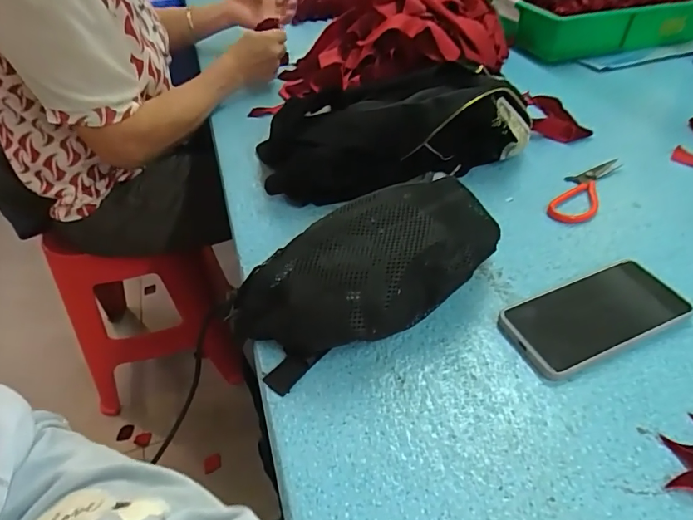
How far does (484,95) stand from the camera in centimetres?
53.4

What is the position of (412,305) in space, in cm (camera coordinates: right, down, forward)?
(5.4, 3.7, 37.9)

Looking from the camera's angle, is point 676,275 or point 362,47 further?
point 362,47

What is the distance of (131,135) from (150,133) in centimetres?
2.4

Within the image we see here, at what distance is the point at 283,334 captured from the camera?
398 millimetres

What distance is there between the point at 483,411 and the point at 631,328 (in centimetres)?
15.5

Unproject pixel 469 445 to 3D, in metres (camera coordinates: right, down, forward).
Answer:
(0.092, 0.139, 0.349)

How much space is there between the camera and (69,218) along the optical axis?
0.76m

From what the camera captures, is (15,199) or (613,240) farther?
(15,199)

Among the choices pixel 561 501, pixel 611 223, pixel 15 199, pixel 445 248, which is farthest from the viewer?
pixel 15 199

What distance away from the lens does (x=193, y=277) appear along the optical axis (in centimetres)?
93.3

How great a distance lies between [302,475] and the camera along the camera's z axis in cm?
33.6

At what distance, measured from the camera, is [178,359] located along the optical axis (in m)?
1.19

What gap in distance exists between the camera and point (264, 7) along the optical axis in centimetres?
84.6

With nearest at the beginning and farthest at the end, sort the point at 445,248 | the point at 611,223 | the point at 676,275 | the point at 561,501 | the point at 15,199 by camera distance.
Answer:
the point at 561,501 → the point at 445,248 → the point at 676,275 → the point at 611,223 → the point at 15,199

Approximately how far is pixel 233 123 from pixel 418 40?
0.31 meters

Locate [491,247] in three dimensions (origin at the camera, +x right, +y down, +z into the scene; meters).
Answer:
(0.130, -0.011, 0.419)

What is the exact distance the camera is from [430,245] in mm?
383

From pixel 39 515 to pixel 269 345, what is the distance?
0.20 meters

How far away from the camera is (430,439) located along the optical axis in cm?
35.3

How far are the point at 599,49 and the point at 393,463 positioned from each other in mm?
874

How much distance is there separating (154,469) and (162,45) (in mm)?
683

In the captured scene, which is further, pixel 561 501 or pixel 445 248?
pixel 445 248
